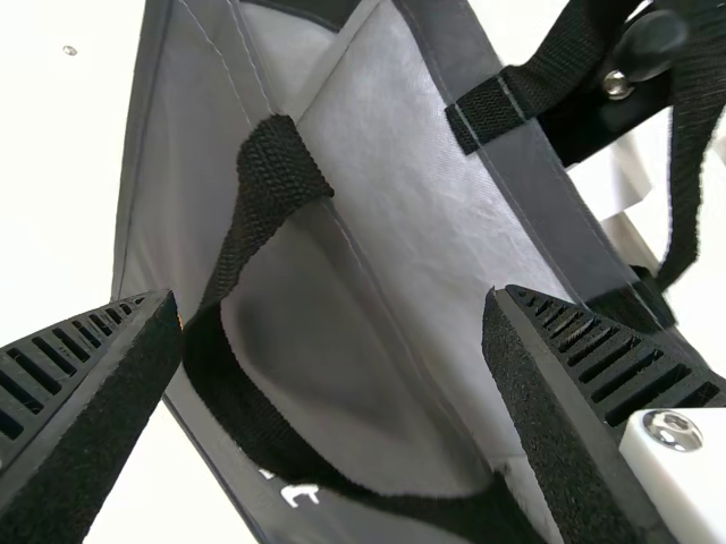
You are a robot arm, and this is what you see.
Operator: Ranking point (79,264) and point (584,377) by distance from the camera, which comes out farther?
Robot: point (79,264)
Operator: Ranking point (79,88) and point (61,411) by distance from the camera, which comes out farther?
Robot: point (79,88)
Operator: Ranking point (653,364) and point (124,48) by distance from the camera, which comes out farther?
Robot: point (124,48)
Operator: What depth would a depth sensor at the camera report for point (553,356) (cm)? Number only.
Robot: 8.5
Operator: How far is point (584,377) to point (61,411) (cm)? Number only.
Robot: 8.9
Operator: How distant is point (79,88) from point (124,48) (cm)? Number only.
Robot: 9.2
